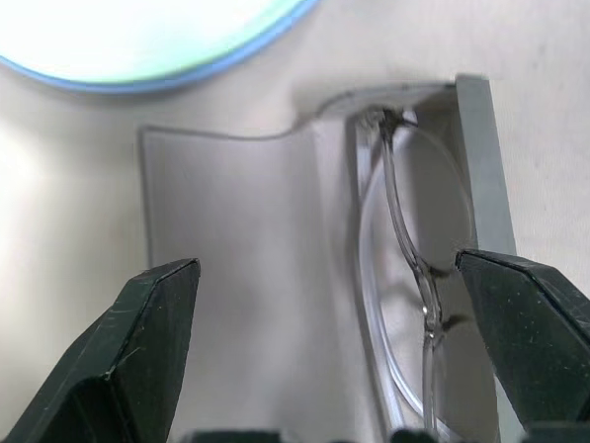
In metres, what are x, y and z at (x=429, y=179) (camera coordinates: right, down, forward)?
(0.044, -0.014, 0.127)

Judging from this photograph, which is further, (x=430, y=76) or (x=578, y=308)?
(x=430, y=76)

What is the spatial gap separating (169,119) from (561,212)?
147 mm

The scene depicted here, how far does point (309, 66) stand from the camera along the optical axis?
14.9 cm

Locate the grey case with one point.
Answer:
(233,242)

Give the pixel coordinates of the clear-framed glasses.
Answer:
(425, 283)

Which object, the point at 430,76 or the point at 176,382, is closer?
the point at 176,382

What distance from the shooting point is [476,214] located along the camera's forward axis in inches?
4.71

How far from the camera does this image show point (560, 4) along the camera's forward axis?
140mm

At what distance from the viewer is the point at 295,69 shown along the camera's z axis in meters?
0.149

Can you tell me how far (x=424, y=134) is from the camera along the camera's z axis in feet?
0.426

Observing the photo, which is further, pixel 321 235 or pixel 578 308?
pixel 321 235

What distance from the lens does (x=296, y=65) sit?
149 millimetres

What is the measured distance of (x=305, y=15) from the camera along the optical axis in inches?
5.88

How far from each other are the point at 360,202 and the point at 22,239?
0.464 ft

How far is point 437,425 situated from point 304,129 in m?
0.111

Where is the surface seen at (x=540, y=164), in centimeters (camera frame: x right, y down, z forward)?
(8.7, -2.0, 13.7)

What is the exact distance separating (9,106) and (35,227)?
0.173 ft

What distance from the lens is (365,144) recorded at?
14.4 cm
